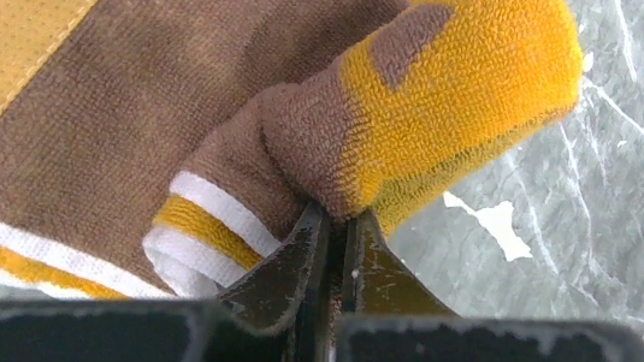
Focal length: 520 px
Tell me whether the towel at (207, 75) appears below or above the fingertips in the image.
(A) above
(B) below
A
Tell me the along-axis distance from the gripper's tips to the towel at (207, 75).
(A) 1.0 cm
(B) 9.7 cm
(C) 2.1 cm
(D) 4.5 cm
C
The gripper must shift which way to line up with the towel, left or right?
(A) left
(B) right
A
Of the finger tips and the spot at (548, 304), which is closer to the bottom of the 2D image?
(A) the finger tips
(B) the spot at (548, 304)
B
